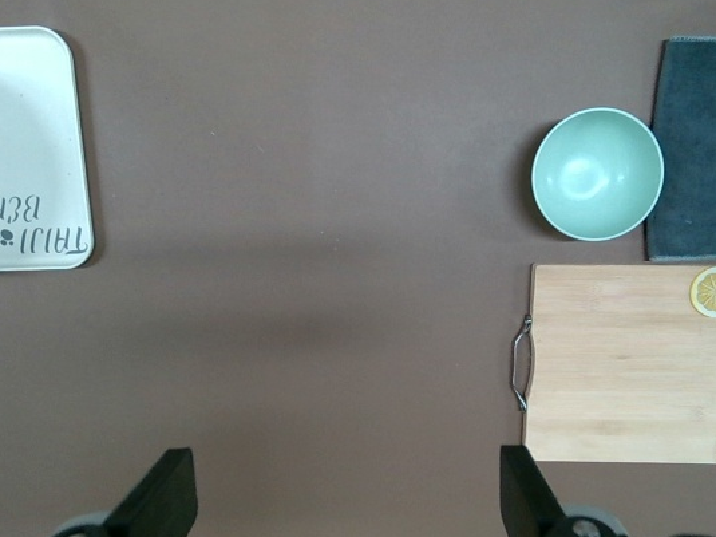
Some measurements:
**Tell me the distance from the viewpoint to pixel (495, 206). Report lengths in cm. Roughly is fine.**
57 cm.

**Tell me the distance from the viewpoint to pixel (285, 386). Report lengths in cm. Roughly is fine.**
62 cm.

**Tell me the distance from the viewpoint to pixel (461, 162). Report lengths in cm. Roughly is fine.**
57 cm.

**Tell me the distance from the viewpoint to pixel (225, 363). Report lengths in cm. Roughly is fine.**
62 cm.

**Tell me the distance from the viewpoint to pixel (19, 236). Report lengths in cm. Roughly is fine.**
62 cm.

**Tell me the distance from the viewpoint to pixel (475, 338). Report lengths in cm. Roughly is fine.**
60 cm.

